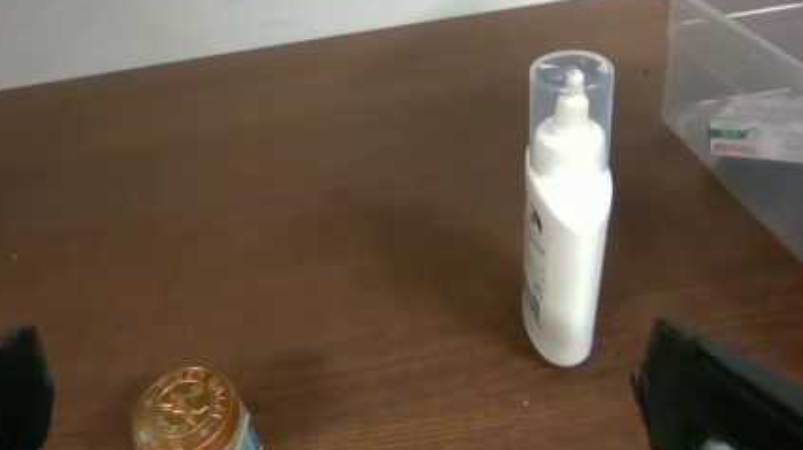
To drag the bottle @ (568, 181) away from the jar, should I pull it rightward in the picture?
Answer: yes
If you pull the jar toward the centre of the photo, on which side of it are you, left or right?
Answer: right
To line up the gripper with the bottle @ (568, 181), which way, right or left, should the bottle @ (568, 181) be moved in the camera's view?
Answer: left
